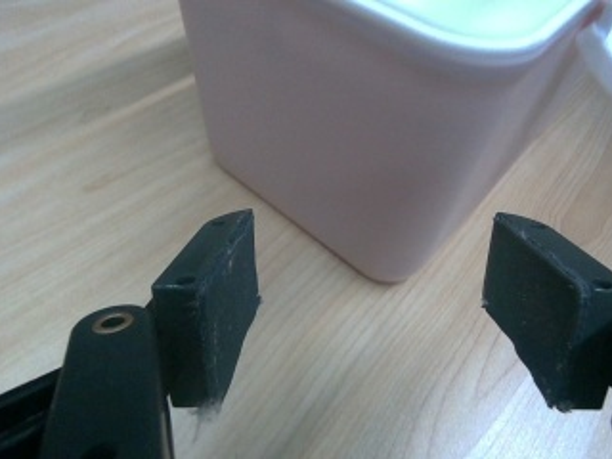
[INFO] the spot at (354, 371) depth estimate: 18.3 cm
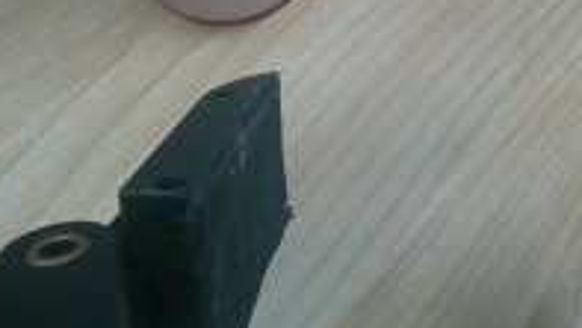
[INFO] the spot at (78, 143) depth estimate: 15.9 cm
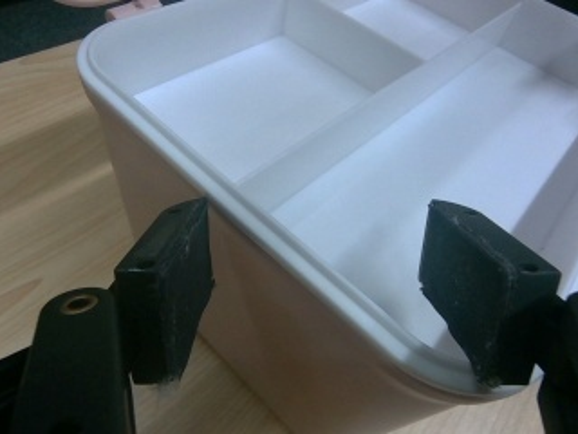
[INFO] the spot at (214, 340) depth estimate: 18.8 cm
